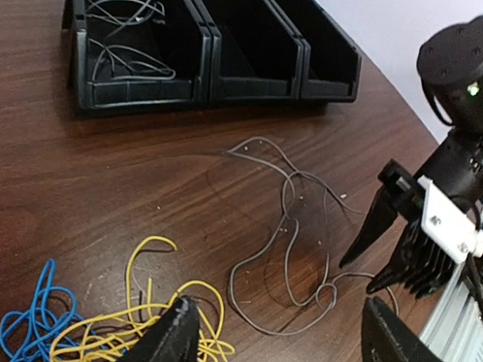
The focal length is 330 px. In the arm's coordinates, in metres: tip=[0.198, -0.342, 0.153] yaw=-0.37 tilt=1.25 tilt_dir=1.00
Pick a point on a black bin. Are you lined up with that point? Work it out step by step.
Black bin: pixel (173, 40)
Spot straight below the gripper: (172, 350)
Offset right in the image: about -0.072 m
Offset up in the image: about 0.270 m
Image right, in the arm's axes = (cos(yaw), sin(yaw)) = (cos(-0.37), sin(-0.37)) = (0.932, -0.362)
Image up, in the arm's axes = (-sin(yaw), cos(yaw)) = (0.362, 0.932)
Move = offset right * image right + offset up * image up = -0.072 * (0.932, -0.362) + 0.270 * (0.362, 0.932) = (0.031, 0.278) m
Target = tip + move = (0.198, -0.342) + (0.031, 0.278) = (0.229, -0.064) m
Length of the move = sqrt(0.031^2 + 0.278^2) = 0.280 m
Lined up (within 0.02 m)? 0.280 >= 0.02, so no
